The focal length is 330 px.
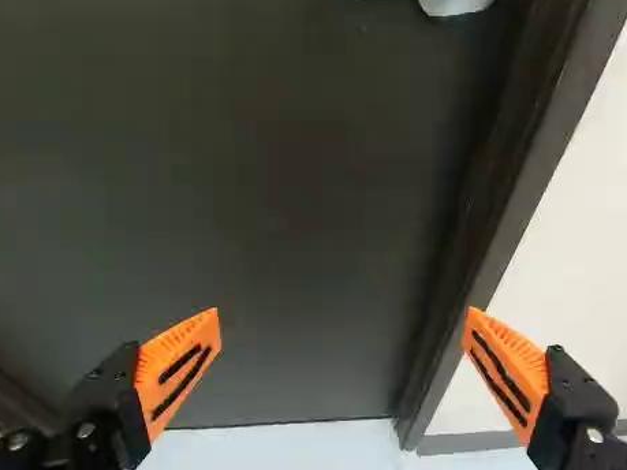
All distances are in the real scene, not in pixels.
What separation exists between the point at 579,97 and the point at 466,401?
614 mm

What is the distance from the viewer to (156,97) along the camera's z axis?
369 millimetres

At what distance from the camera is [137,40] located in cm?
33.7

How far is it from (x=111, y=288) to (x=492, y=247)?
0.588 m

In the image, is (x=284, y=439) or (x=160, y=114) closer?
(x=160, y=114)

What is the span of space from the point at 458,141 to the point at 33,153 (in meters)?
0.516

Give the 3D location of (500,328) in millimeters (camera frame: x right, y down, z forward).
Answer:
(89, 44, 147)

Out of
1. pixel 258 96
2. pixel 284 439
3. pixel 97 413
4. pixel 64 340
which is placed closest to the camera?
pixel 97 413

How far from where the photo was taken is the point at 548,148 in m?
0.315

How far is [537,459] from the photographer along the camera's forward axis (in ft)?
0.361

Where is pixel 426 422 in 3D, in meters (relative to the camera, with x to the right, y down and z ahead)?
(0.262, 0.436, 0.725)

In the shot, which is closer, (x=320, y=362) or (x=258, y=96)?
(x=258, y=96)

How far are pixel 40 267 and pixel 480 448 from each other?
3.380 feet

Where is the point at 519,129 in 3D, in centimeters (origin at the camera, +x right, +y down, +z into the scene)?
(21.4, -11.0, 32.5)

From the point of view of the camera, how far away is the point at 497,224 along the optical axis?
1.266 ft

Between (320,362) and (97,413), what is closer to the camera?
(97,413)

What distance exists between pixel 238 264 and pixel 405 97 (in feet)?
1.100

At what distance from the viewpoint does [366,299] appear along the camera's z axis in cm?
56.9

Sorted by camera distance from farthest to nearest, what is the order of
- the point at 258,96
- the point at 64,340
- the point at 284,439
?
1. the point at 284,439
2. the point at 64,340
3. the point at 258,96

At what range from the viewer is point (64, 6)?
12.64 inches

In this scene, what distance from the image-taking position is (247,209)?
454 millimetres

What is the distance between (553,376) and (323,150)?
0.335 meters

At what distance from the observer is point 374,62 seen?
0.340 meters
